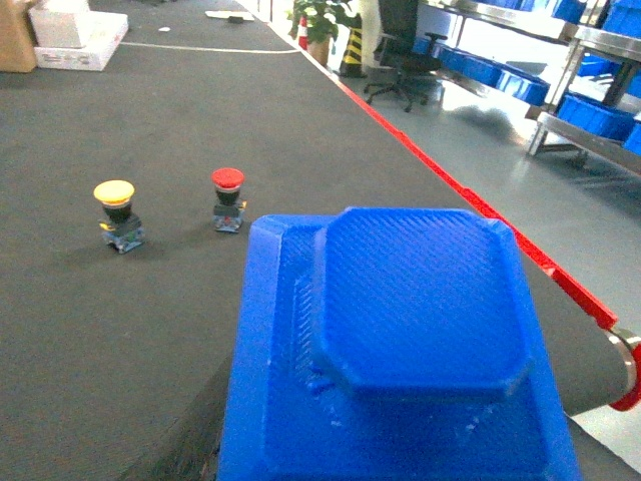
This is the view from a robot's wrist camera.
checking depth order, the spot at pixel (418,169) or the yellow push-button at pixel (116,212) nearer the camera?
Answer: yellow push-button at pixel (116,212)
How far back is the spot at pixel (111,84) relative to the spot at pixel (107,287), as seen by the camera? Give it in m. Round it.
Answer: 0.52
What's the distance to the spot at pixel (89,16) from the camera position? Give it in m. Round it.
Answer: 1.11
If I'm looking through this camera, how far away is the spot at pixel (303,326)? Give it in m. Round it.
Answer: 0.07
